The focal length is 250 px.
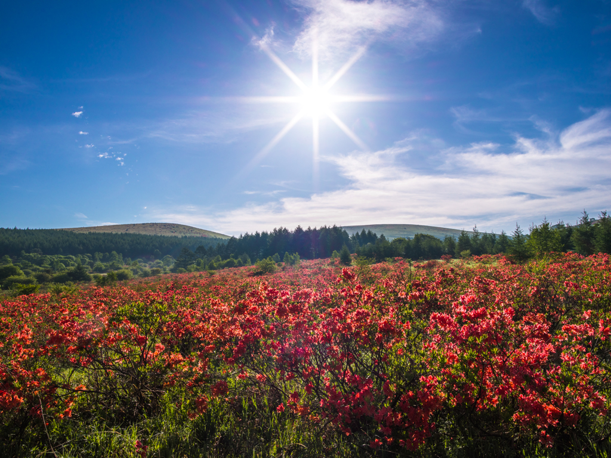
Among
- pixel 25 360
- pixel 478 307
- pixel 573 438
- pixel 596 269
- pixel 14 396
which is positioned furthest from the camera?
pixel 596 269

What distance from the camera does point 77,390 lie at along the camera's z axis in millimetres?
2920

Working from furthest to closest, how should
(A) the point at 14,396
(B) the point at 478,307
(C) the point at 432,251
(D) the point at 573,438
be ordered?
(C) the point at 432,251 → (B) the point at 478,307 → (A) the point at 14,396 → (D) the point at 573,438

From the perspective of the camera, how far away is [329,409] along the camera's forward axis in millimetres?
2979

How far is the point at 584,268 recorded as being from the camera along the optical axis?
851 cm

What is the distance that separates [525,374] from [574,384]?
0.46m

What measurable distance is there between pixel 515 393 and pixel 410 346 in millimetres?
1420

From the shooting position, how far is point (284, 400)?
3348 mm

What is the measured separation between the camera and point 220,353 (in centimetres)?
490

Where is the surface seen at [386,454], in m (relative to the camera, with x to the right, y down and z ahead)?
(0.83, 2.28, 2.51)

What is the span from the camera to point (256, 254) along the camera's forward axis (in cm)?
6034

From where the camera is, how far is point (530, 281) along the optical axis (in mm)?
7023

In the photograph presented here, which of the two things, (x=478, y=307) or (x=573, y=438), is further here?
(x=478, y=307)

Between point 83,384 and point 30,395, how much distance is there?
1.09 meters

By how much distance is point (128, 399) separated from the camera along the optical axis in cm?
348

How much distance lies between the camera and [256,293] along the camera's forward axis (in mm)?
3871

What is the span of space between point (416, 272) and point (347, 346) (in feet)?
35.4

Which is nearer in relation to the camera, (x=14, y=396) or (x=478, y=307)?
(x=14, y=396)

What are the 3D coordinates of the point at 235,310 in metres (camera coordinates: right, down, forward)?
(-1.06, 1.24, 3.76)

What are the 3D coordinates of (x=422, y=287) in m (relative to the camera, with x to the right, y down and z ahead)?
(2.26, 1.13, 4.78)

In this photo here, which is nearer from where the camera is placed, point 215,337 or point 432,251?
point 215,337

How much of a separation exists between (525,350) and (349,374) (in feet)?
6.69

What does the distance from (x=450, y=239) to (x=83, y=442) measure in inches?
1876
